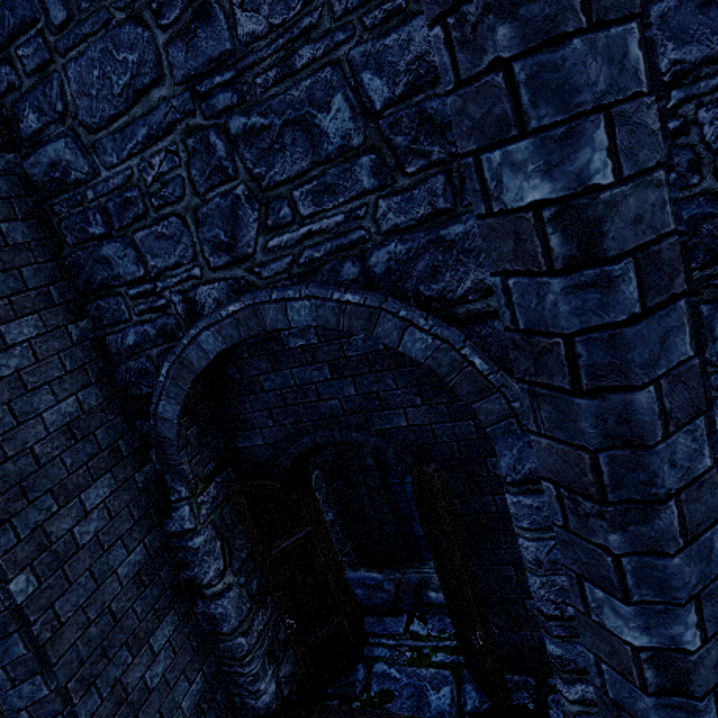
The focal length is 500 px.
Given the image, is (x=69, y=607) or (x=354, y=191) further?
(x=69, y=607)

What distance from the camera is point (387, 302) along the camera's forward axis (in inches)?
135

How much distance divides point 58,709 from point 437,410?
3.68m

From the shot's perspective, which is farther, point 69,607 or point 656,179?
point 69,607

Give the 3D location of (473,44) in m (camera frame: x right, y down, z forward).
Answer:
(0.30, -0.84, 1.33)

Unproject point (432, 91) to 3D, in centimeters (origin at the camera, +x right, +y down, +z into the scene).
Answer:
(42, -159, 296)

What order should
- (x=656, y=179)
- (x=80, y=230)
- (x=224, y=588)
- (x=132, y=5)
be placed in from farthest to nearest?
(x=224, y=588) > (x=80, y=230) > (x=132, y=5) > (x=656, y=179)

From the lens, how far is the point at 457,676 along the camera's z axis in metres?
5.45

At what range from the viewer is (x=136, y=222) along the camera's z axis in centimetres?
381

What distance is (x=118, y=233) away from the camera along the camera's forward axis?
3.90 meters

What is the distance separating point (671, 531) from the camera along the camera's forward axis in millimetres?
1639

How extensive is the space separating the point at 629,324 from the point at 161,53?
3.45 metres

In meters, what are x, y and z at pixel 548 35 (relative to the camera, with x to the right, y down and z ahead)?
(0.46, -0.79, 1.24)

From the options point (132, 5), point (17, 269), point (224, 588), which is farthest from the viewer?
point (224, 588)

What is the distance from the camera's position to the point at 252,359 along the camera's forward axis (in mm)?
4793

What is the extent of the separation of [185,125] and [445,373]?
8.35 feet

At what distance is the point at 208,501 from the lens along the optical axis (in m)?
4.88

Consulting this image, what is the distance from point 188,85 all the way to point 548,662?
5.93 meters

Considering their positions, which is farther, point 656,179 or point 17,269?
point 17,269

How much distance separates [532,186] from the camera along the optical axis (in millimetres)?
1371

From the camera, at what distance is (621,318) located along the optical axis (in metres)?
1.44

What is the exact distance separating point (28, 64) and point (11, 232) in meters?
1.31

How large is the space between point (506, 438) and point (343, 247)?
172cm
